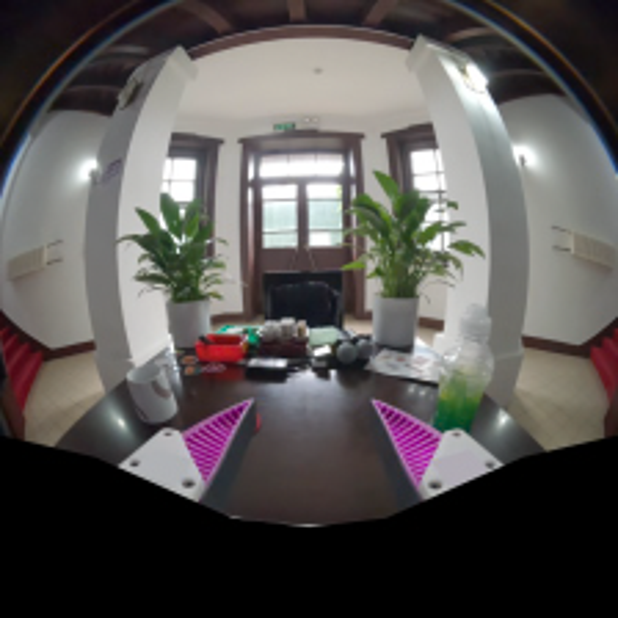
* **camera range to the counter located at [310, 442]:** 0.34 meters
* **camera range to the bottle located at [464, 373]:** 0.21 meters
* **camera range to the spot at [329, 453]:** 0.31 meters
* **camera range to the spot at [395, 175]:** 2.94 meters
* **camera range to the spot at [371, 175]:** 3.08 meters
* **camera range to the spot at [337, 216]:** 3.55 meters
